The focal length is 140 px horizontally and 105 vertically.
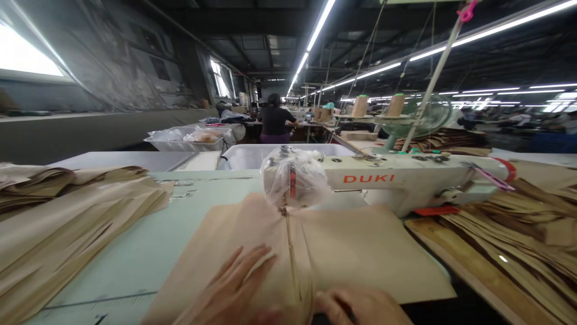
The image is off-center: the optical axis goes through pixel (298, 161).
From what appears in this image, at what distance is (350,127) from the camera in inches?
61.04

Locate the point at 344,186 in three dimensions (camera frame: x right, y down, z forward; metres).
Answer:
(0.092, 0.066, 0.281)

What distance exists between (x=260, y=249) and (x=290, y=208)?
17.5cm

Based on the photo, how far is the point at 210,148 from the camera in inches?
52.59

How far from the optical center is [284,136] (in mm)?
1922

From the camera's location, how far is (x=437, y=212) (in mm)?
340

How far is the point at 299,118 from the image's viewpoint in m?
2.21

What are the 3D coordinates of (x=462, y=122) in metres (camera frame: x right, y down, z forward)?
(2.427, -0.762, 2.058)

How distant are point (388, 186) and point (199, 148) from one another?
63.61 inches

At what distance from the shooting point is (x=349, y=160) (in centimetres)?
29.2

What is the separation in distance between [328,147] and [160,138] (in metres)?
1.67

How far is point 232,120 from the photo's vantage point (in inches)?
81.95

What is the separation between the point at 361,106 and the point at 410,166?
42.3 cm

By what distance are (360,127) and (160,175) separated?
67.36 inches

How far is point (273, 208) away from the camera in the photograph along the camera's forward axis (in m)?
0.39

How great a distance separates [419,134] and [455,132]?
0.803ft

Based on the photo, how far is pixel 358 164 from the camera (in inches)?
10.88

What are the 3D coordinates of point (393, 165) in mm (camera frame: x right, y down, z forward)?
(189, 12, 278)
